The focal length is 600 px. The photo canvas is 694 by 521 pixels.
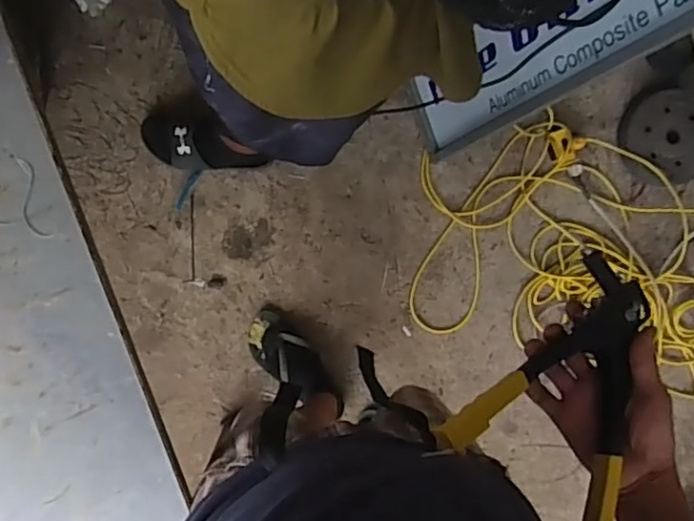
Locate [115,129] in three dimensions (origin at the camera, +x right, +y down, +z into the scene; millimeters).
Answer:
(-512, -290, 1333)

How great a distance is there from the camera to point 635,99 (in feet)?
4.629

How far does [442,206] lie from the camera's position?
1.395 m

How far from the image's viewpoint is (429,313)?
1397 mm

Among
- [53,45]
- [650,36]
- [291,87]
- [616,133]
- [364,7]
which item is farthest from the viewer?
[616,133]

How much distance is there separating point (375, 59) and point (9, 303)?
41.6 centimetres

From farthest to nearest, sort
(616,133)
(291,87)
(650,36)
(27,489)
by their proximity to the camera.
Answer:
(616,133), (650,36), (27,489), (291,87)

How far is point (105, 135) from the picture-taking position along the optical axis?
1.329m

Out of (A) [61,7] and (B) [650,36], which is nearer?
(B) [650,36]

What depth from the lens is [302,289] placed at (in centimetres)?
136.2

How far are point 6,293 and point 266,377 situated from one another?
0.799 metres

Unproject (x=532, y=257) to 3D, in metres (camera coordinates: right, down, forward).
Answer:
(0.435, -0.008, 1.426)

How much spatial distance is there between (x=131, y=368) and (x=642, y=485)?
1.545 feet

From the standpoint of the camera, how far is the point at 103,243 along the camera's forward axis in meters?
1.311

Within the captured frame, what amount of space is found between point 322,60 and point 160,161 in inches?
37.43

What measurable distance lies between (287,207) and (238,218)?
0.112 m

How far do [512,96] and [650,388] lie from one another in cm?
73.3

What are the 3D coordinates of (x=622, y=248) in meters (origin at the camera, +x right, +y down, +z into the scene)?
(0.640, -0.027, 1.417)

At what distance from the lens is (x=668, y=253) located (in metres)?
1.411

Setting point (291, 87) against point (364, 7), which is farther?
point (291, 87)

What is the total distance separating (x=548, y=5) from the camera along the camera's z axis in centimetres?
44.6

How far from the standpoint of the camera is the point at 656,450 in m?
0.513

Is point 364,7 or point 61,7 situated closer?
point 364,7
